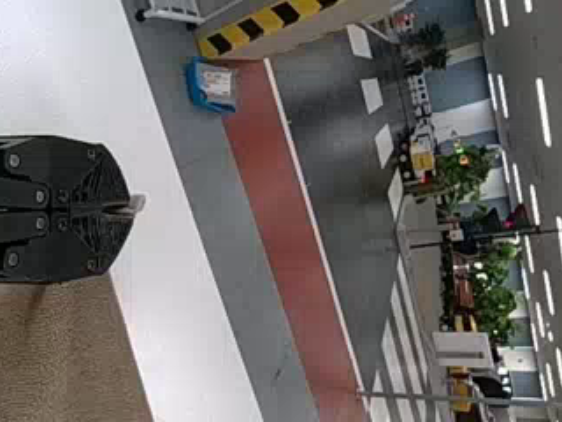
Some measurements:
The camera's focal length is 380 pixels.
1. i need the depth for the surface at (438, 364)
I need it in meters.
Depth: 7.202 meters.
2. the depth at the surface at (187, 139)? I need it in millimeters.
The depth is 1739 millimeters.
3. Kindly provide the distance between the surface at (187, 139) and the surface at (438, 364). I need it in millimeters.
About 7142 millimeters, straight-line.
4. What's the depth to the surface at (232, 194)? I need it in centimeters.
Depth: 202.6 centimeters.
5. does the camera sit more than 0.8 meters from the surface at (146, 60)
Yep
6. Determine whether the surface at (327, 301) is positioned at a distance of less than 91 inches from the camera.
Nope
